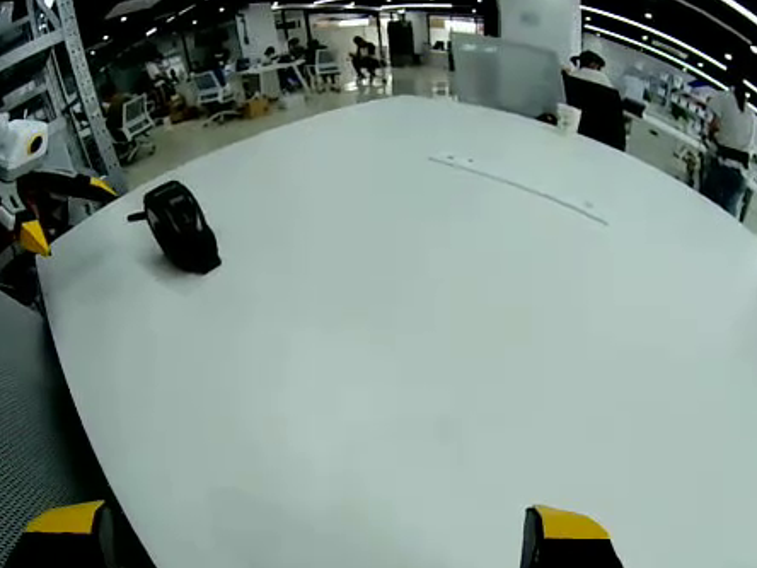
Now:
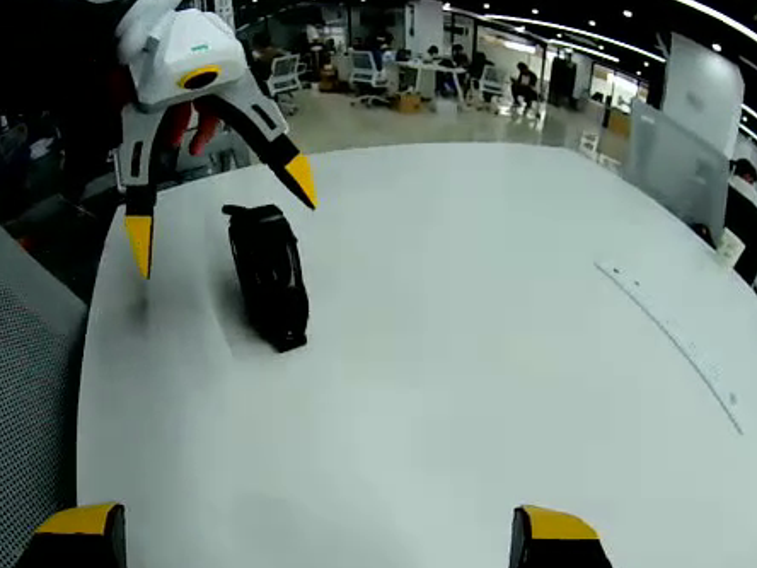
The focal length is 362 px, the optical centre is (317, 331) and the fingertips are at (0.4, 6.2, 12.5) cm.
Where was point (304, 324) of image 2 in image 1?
[216, 252]
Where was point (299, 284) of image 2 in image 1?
[204, 226]
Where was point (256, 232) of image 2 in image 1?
[165, 199]
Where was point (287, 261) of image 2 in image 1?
[192, 208]
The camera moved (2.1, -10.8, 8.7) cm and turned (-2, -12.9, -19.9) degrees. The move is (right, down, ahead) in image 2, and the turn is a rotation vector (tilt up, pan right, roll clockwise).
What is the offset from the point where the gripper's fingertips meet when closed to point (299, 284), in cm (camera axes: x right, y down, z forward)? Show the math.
In image 1: (204, 226)
Lens distortion: too large to triangulate
Estimated depth ≈ 26.5 cm
Right of the camera = (x - centre x) * depth / focal length = (299 - 317) * 26.5 / 362 = -1.3 cm
Down from the camera = (y - centre y) * depth / focal length = (284 - 331) * 26.5 / 362 = -3.4 cm
Offset = (right, down, depth) - fingertips = (-1.3, -3.4, 26.5) - (0.4, 6.2, 12.5) = (-1.7, -9.6, 14.0) cm
Would the fingertips close on that exact spot? no
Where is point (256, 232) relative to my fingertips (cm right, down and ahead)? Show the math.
In image 1: (165, 199)
Lens distortion: too large to triangulate
Estimated depth ≈ 25.8 cm
Right of the camera ≈ -4.5 cm
Down from the camera ≈ -7.3 cm
Offset = (right, down, depth) - fingertips = (-4.5, -7.3, 25.8) - (0.4, 6.2, 12.5) = (-4.9, -13.5, 13.3) cm
Would the fingertips close on that exact spot? no
